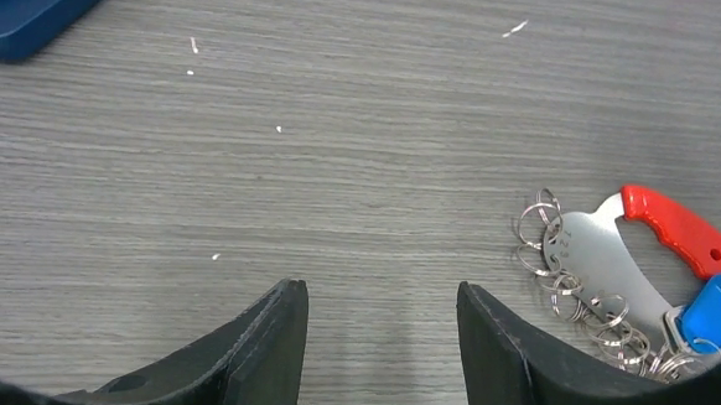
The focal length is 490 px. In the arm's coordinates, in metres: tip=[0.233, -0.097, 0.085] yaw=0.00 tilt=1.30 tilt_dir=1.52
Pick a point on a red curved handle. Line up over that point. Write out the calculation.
Red curved handle: at (684, 232)
Going straight down, the gripper lands at: (356, 343)
Offset right in the image ≈ 0.171 m
Offset up in the image ≈ 0.060 m
Image right, in the arm's axes = (cos(yaw), sin(yaw)) = (cos(0.00), sin(0.00)) = (1.000, 0.000)
Image up, in the arm's axes = (-sin(yaw), cos(yaw)) = (0.000, 1.000)
Move = offset right × image right + offset up × image up = 0.171 × (1.000, 0.000) + 0.060 × (0.000, 1.000) = (0.171, 0.060) m
New position = tip + move = (0.233, -0.097) + (0.171, 0.060) = (0.404, -0.037) m
Length of the move = √(0.171² + 0.060²) = 0.181 m
Lined up before moving (within 0.02 m)? 0.181 ≥ 0.02, so no
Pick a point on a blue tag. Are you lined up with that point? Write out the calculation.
Blue tag: at (709, 321)
Going straight down, the gripper lands at: (356, 343)
Offset right in the image ≈ 0.170 m
Offset up in the image ≈ 0.012 m
Image right, in the arm's axes = (cos(yaw), sin(yaw)) = (cos(0.00), sin(0.00)) = (1.000, 0.000)
Image up, in the arm's axes = (-sin(yaw), cos(yaw)) = (0.000, 1.000)
Move = offset right × image right + offset up × image up = 0.170 × (1.000, 0.000) + 0.012 × (0.000, 1.000) = (0.170, 0.012) m
New position = tip + move = (0.233, -0.097) + (0.170, 0.012) = (0.403, -0.085) m
Length of the move = √(0.170² + 0.012²) = 0.170 m
Lined up (within 0.02 m)? 0.170 ≥ 0.02, so no
